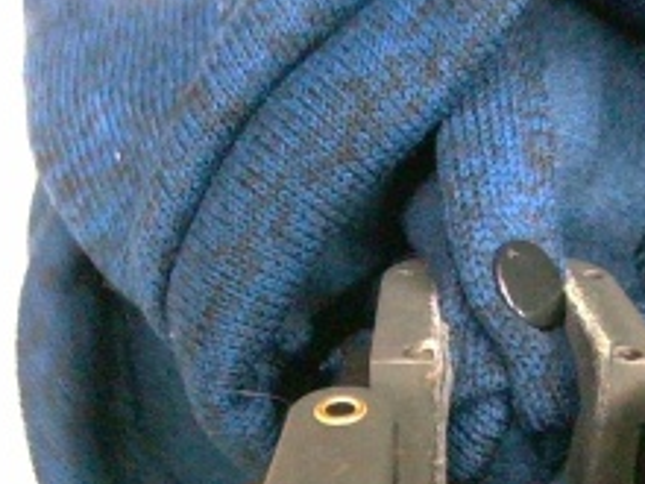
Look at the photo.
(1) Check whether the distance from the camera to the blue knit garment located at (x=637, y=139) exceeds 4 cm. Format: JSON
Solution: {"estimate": true}
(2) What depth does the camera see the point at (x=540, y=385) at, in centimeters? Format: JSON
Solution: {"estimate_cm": 7.9}
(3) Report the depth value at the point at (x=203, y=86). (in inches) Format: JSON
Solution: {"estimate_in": 3.6}
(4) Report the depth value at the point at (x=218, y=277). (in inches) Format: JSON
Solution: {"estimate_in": 3.6}
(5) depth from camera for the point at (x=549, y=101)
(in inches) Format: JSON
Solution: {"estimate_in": 3.5}
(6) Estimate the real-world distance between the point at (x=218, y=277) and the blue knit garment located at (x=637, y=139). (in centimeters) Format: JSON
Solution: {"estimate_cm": 6.8}
